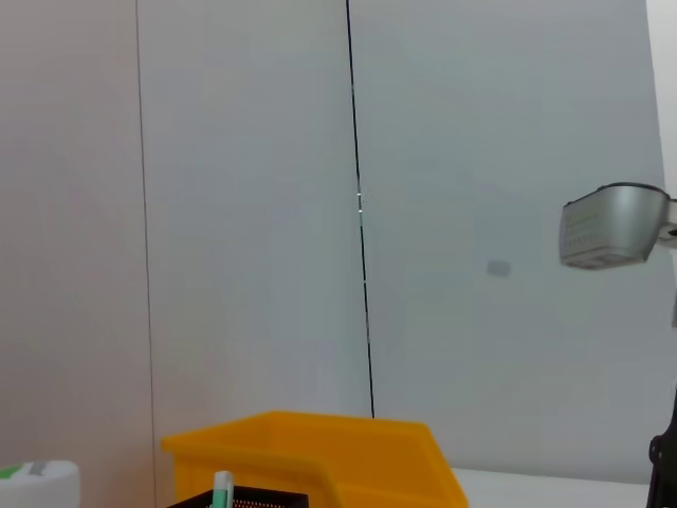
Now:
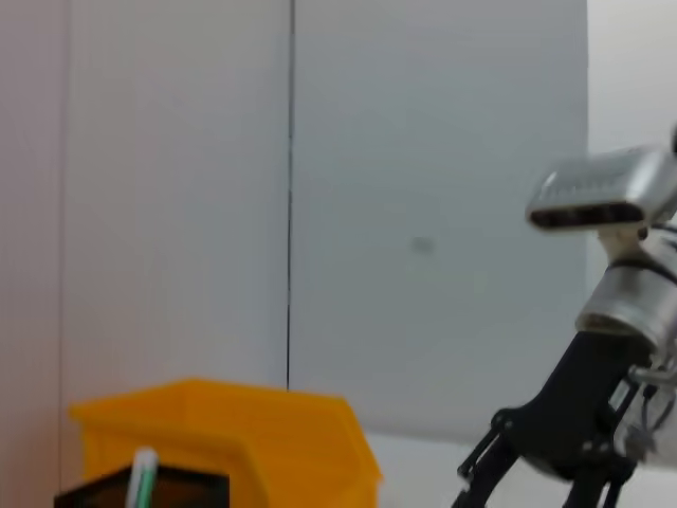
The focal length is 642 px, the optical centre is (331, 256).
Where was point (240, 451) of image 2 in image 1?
[319, 473]
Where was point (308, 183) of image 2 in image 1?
[379, 216]
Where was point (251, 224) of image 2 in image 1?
[325, 259]
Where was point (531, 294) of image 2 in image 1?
[618, 312]
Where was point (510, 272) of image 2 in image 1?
[593, 291]
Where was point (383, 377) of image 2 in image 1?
[468, 406]
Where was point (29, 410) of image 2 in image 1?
[125, 442]
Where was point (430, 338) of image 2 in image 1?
[513, 363]
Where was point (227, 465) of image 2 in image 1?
[307, 488]
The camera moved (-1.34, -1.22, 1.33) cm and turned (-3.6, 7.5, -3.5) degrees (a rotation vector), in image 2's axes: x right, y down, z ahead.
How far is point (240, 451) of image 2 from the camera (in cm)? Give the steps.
Same point in image 1: (319, 473)
Lens distortion: small
Without the rotation = (319, 473) rotated by (3.6, -7.5, 3.5) degrees = (223, 428)
Shift in y = 428 - 451 = -23 px
Pixels from centre = 428 - 256 = 172 px
Depth = (focal length * move down - pixels from centre * move ahead) / shift = (642 * (-1.22) - 172 * 1.33) / (-23) = (-783.24 - 228.76) / (-23) = -1012 / (-23) = 44.0 cm
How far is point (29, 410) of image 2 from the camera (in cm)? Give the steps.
Same point in image 1: (125, 442)
Lens distortion: small
Without the rotation = (125, 442) rotated by (3.6, -7.5, 3.5) degrees = (21, 392)
Shift in y = 392 - 410 = -18 px
Pixels from centre = 392 - 256 = 136 px
Depth = (focal length * move down - pixels from centre * move ahead) / shift = (642 * (-1.22) - 136 * 1.33) / (-18) = (-783.24 - 180.88) / (-18) = -964.12 / (-18) = 53.6 cm
